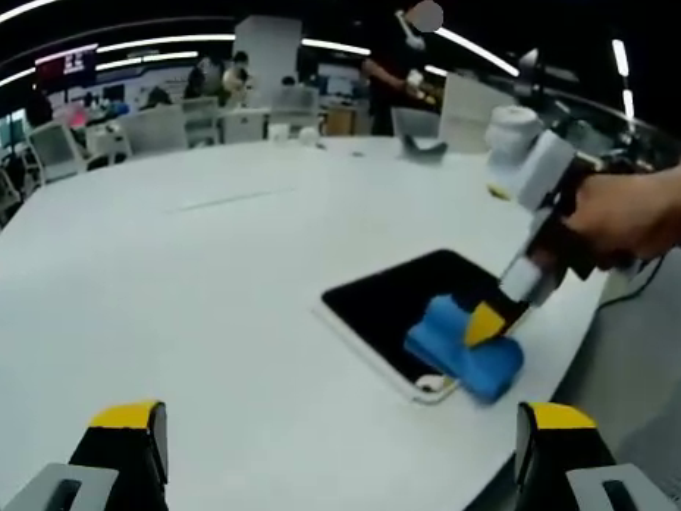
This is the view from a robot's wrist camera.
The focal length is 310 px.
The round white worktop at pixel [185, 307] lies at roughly 29.4cm from the camera.
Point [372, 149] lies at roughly 115.8cm from the camera.
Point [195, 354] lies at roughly 24.2cm from the camera.
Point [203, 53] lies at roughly 413.1cm from the camera.
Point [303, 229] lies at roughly 47.3cm from the camera.
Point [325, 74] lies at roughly 494.5cm from the camera.
